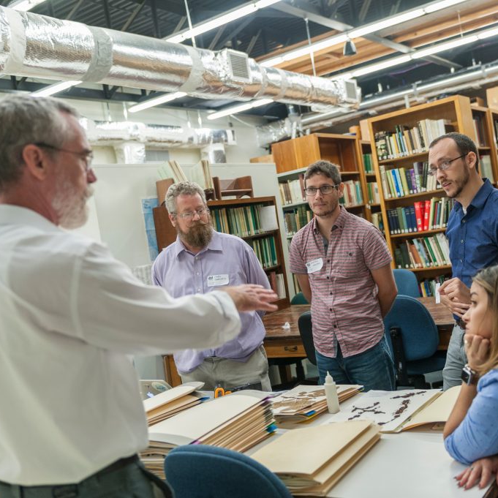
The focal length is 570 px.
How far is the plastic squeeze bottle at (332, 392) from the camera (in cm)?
210.2
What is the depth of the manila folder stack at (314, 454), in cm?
161.4
